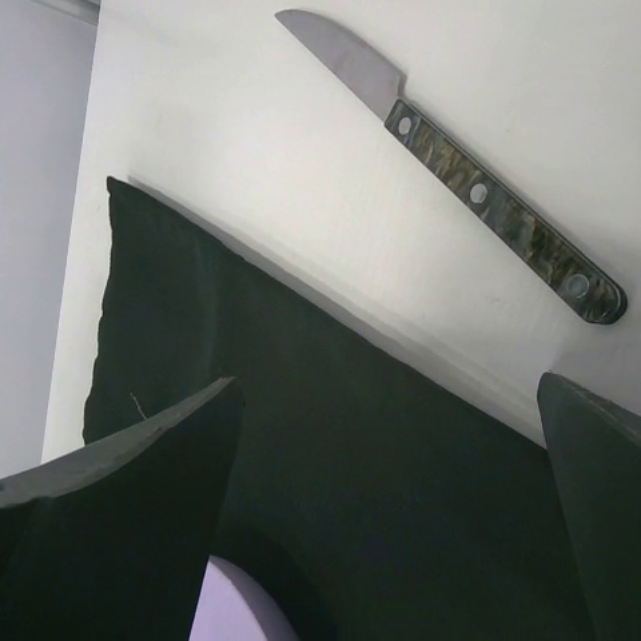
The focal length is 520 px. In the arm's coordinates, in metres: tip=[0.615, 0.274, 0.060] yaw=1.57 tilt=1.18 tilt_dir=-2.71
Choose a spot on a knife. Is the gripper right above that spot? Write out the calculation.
Knife: pixel (581, 283)
Spot straight below the gripper: (467, 388)
Offset right in the image ~ 0.044 m
Offset up in the image ~ 0.029 m
Image right, in the arm's axes = (cos(yaw), sin(yaw)) = (cos(1.57), sin(1.57)) = (0.001, 1.000)
Image up, in the arm's axes = (-sin(yaw), cos(yaw)) = (-1.000, 0.001)
Move = offset right * image right + offset up * image up = 0.044 * (0.001, 1.000) + 0.029 * (-1.000, 0.001) = (-0.029, 0.044) m
Goal = tip + move = (0.615, 0.274) + (-0.029, 0.044) = (0.586, 0.318) m
Distance to move = sqrt((-0.029)**2 + 0.044**2) = 0.053 m
Lined up (within 0.02 m)? 0.053 >= 0.02, so no
